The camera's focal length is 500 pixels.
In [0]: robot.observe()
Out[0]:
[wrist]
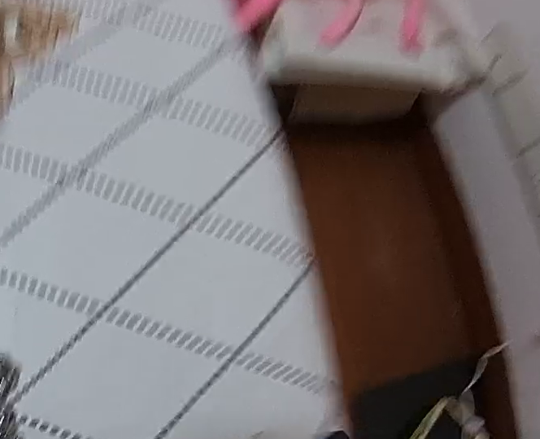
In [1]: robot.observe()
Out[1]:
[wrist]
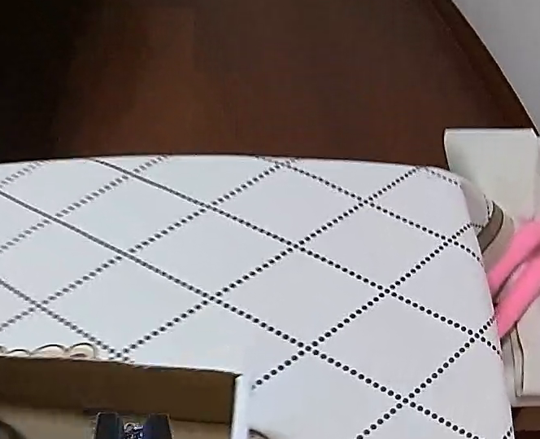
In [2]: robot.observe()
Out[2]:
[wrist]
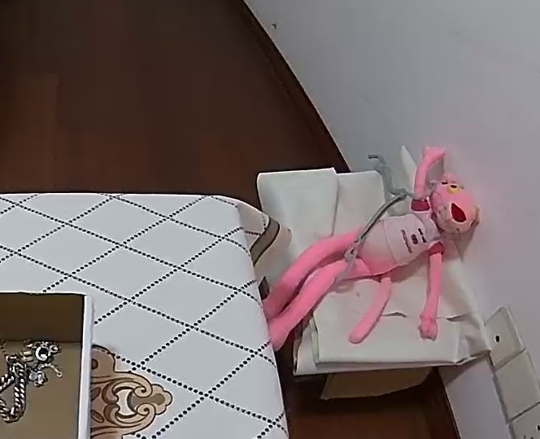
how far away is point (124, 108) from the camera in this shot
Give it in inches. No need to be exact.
approx. 55 inches
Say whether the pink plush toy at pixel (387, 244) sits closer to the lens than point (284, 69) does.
yes
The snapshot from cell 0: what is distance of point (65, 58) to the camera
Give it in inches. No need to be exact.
approx. 10 inches
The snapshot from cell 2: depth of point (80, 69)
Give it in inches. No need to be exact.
approx. 59 inches
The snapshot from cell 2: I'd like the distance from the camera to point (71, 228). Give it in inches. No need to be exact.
approx. 19 inches
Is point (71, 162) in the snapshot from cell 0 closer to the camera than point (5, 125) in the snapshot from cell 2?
yes
